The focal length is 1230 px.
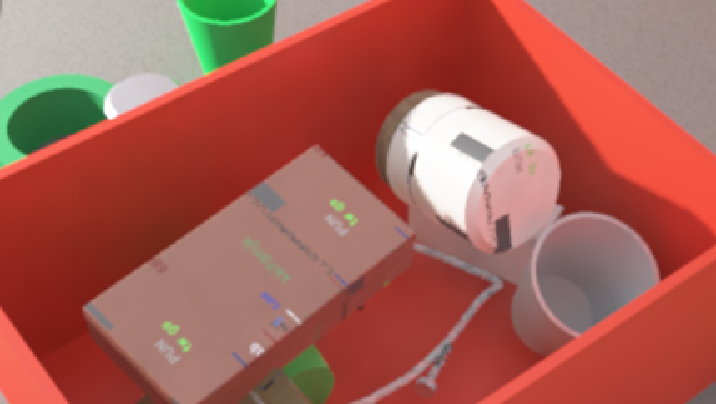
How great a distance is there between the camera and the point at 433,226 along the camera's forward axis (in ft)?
2.92

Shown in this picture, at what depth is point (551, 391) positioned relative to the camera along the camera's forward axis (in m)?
0.65

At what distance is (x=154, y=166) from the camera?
804 mm

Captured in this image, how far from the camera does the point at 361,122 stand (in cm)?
90.4

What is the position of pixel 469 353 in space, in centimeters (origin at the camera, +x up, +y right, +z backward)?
(-10.5, 7.7, -84.5)

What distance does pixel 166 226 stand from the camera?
84.6 cm

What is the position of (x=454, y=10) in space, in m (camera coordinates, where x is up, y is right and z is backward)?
(0.137, 0.070, -0.888)

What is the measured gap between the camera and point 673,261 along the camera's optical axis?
812 mm

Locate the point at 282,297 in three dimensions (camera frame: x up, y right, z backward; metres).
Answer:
(-0.055, -0.043, -0.712)

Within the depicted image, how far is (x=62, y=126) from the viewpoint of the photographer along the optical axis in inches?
39.09

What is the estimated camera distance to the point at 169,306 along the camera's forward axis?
70.5 cm

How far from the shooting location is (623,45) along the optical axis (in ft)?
3.48
